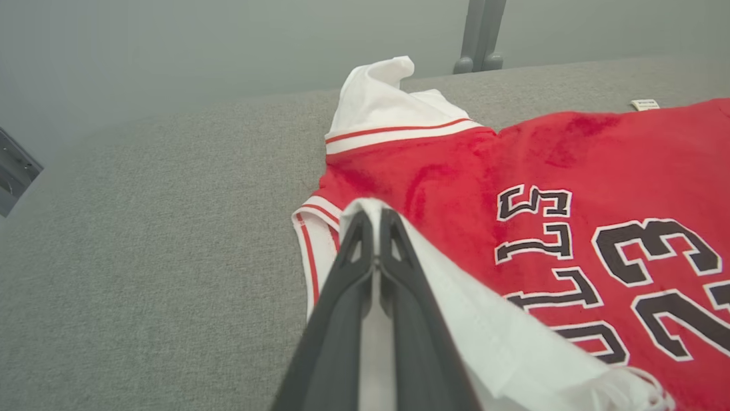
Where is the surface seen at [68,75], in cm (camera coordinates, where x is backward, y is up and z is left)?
(-57.4, 24.1, 54.8)

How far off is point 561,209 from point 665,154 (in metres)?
0.117

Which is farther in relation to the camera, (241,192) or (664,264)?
(241,192)

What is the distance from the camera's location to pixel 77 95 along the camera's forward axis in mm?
605

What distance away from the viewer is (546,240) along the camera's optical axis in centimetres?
20.9

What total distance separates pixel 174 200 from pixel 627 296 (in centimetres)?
33.3

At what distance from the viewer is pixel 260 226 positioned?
24.6cm

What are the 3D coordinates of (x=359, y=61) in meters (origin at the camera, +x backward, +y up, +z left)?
(-0.638, 0.284, 0.012)

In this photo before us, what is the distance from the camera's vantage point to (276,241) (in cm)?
23.6

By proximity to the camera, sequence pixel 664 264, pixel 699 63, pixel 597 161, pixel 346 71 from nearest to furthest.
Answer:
pixel 664 264, pixel 597 161, pixel 699 63, pixel 346 71

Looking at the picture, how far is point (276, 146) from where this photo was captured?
306mm

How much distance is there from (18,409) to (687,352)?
0.386 m

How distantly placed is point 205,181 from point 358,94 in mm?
152

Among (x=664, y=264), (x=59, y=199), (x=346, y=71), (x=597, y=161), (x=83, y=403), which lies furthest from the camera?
(x=346, y=71)

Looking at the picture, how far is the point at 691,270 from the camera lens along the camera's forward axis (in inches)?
7.64

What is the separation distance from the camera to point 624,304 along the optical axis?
188 mm

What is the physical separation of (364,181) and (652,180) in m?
0.220

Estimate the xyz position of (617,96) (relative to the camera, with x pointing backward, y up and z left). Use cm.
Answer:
(-33.2, 11.5, -26.6)

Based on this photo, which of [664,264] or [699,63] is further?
[699,63]

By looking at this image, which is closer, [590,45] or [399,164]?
[399,164]

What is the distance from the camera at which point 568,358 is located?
117 mm

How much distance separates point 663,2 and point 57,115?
1254 millimetres

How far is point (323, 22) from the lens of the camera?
1.889 feet
